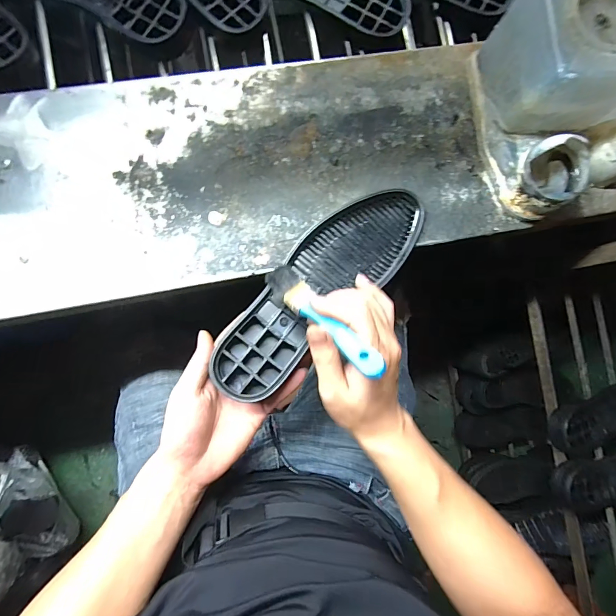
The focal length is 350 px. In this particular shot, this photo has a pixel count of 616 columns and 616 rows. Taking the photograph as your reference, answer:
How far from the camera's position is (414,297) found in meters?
1.121

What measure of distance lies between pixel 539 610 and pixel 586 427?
0.442m

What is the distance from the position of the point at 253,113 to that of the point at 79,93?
0.185 meters

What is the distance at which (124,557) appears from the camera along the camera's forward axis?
311mm

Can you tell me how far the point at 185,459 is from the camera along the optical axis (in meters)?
0.321

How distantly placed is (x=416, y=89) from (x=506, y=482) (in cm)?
90.0

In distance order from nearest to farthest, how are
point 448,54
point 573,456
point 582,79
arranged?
point 582,79, point 448,54, point 573,456

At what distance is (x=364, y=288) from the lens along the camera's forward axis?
336 mm

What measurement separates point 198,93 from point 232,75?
0.045 metres

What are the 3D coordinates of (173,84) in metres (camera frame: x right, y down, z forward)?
(-0.149, -0.247, 0.383)

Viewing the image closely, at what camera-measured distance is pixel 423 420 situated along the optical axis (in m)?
1.145

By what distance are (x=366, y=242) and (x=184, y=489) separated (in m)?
0.310

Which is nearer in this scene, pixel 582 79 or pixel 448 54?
pixel 582 79

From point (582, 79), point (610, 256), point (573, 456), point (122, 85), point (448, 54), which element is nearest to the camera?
point (582, 79)

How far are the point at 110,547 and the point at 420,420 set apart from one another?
1013 millimetres

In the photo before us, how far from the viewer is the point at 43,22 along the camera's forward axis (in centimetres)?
41.6

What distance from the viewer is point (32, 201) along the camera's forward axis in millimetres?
363

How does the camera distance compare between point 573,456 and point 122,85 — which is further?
point 573,456

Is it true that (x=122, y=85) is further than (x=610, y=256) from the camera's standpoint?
No

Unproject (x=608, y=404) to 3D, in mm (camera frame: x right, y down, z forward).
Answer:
(544, 174, 627)

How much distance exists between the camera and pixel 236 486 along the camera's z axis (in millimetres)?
413

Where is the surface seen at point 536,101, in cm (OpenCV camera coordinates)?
(21.5, -19.4, 32.6)

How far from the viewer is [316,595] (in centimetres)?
27.4
